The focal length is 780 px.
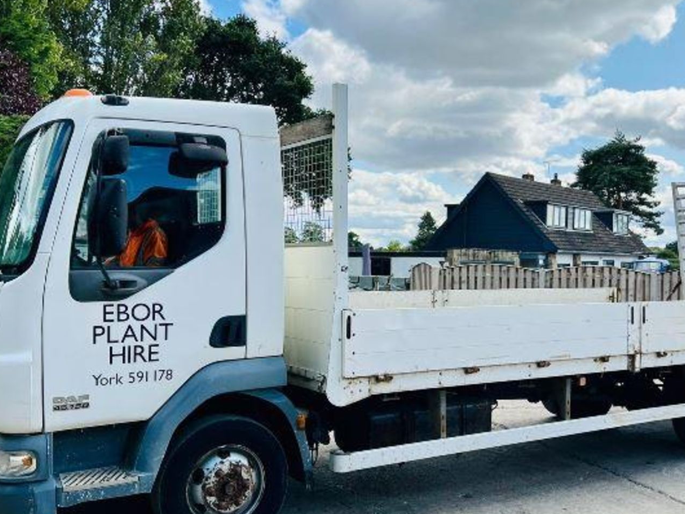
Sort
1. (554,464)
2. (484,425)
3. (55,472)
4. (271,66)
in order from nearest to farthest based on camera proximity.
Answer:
(55,472) < (484,425) < (554,464) < (271,66)

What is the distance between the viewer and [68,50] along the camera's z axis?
93.7ft

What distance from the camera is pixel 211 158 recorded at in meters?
4.71

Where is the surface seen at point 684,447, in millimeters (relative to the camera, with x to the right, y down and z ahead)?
(3422, 1907, 7625)

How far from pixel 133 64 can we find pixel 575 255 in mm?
24973

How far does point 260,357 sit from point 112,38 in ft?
87.3

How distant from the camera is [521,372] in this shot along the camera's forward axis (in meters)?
5.73

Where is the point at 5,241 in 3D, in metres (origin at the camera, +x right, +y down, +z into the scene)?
(-1.99, -0.09, 4.79)

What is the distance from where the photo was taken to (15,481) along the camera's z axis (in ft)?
14.2

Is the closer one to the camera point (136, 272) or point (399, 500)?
point (136, 272)

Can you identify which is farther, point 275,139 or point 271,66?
point 271,66

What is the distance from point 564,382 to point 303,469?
7.85 feet

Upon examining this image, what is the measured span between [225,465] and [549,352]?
2565mm

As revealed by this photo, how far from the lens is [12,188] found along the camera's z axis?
500 cm

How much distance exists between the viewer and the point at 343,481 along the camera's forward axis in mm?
6445

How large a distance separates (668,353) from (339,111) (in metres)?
3.68

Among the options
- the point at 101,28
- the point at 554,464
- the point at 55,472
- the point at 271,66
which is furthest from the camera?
the point at 271,66

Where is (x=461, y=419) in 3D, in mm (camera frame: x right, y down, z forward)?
(867, 1181, 5646)

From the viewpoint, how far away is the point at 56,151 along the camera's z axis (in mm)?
4592

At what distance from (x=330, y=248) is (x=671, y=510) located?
3.24 meters

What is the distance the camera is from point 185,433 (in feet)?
15.5

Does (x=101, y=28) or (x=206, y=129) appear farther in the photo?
(x=101, y=28)

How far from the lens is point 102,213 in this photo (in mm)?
4349
